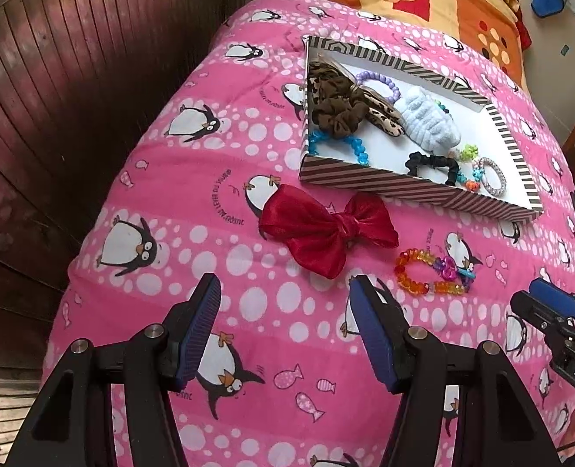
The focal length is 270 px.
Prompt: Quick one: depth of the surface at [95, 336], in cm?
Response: The surface at [95, 336] sits about 14.6 centimeters away.

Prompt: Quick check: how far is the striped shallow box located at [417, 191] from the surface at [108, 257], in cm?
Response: That's roughly 26.5 centimeters.

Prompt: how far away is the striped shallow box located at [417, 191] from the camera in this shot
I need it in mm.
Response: Close to 221 millimeters.

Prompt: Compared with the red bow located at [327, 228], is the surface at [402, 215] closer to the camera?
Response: no

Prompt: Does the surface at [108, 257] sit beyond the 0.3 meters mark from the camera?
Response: no

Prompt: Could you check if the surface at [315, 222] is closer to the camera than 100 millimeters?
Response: no

